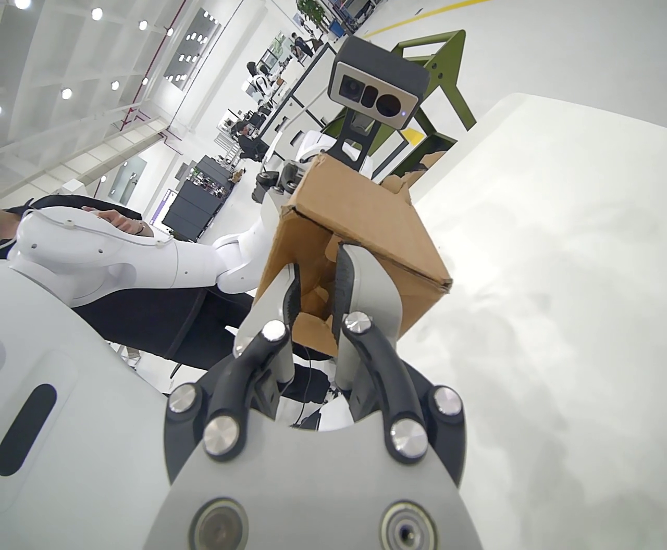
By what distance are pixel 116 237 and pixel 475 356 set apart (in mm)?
567

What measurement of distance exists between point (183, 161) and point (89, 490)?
6722 mm

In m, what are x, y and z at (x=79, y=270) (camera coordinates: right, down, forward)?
(-0.333, 0.009, 0.325)

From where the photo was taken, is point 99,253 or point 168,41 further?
point 168,41

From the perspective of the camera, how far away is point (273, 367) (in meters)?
0.081

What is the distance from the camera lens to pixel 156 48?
16.505 ft

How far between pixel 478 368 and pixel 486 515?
6.89 inches

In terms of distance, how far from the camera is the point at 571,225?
33.3 centimetres

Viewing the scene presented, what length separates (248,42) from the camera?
17.172 feet

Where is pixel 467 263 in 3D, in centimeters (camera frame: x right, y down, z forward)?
(25.8, -0.1, 44.1)

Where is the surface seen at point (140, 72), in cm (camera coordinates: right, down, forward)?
(-392.8, -413.0, 503.2)

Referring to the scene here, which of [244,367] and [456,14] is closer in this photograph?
[244,367]

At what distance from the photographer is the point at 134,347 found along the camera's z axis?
2.415ft

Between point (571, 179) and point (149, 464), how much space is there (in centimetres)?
67.3

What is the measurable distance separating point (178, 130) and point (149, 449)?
7299 mm

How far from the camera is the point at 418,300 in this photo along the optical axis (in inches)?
5.29

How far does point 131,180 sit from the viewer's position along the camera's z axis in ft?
17.371

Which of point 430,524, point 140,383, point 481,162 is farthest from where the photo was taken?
point 481,162

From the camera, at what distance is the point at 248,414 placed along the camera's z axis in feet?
0.208

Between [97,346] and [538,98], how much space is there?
83.3 centimetres

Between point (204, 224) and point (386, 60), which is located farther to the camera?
point (204, 224)

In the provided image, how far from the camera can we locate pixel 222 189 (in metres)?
4.039

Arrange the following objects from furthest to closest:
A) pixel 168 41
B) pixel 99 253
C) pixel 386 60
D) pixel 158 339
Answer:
pixel 168 41 → pixel 158 339 → pixel 99 253 → pixel 386 60
